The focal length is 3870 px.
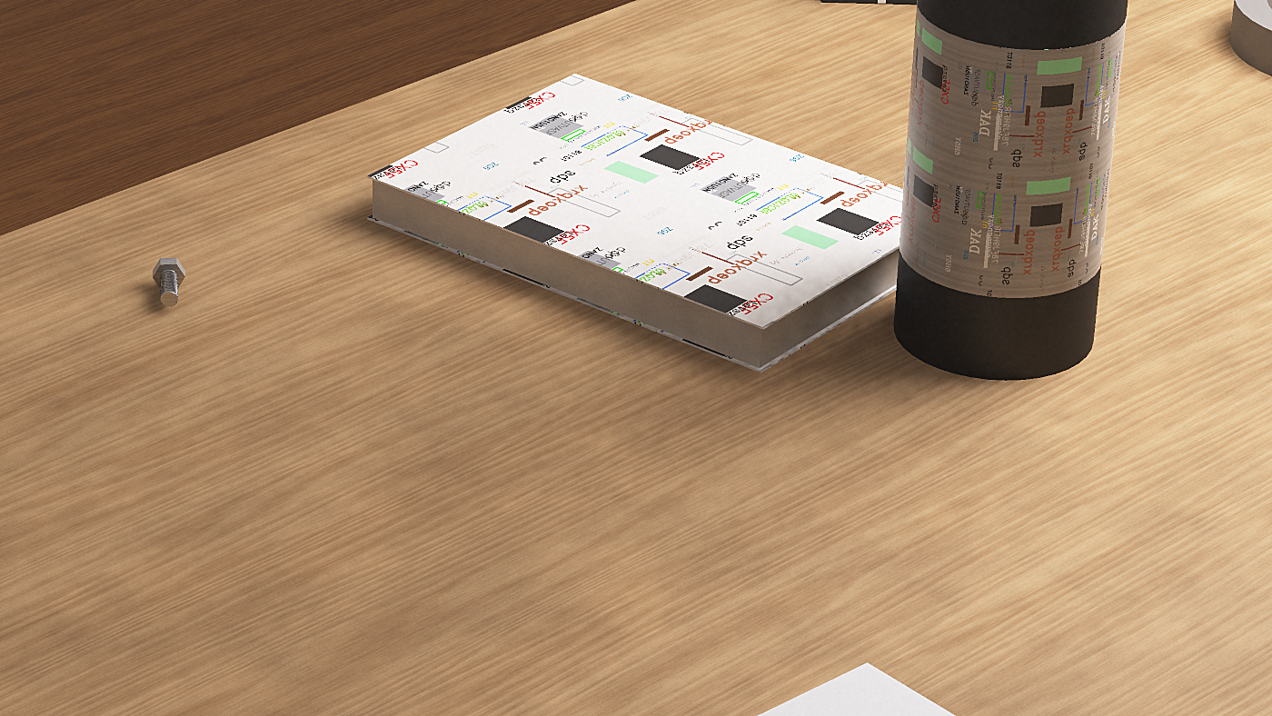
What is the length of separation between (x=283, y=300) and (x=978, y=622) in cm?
38.2

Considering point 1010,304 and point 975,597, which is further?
point 1010,304

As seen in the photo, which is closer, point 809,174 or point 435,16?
point 809,174

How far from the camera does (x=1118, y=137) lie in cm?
188.7

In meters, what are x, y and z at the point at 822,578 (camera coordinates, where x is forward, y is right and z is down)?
(1.517, 0.073, 0.086)

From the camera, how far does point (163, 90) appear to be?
3.650 m

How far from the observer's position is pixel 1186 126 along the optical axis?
74.83 inches

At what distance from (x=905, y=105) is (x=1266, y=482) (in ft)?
1.260

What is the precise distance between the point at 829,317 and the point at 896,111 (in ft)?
0.770

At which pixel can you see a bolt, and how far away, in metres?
(168, 279), 1.701 metres

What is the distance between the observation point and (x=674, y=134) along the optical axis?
182.2 centimetres

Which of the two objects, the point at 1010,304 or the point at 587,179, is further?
the point at 587,179

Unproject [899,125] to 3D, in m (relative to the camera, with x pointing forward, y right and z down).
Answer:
(1.891, 0.128, -0.113)

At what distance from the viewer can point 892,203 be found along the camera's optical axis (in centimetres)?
176.4

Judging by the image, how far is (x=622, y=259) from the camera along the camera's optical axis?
5.595 feet

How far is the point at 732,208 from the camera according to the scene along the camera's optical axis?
69.04 inches

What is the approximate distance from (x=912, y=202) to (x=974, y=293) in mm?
48

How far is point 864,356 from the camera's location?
168.0 centimetres
